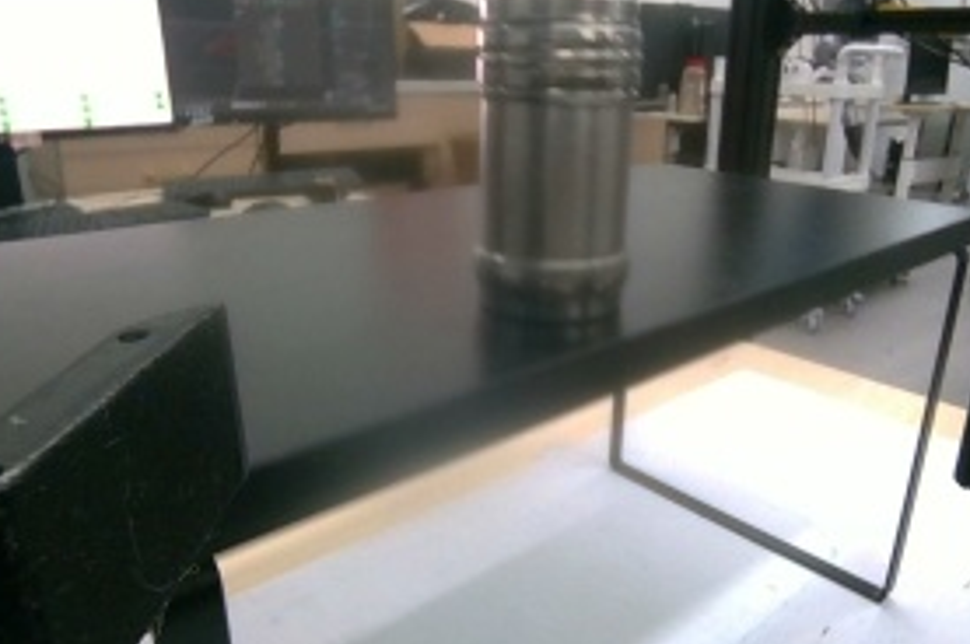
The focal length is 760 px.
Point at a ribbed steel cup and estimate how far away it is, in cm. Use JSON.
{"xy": [558, 152], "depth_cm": 18.2}
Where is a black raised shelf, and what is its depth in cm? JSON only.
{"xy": [306, 309], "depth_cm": 20.5}
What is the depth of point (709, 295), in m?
0.226
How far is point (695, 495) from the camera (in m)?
0.520
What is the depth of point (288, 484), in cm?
13.3
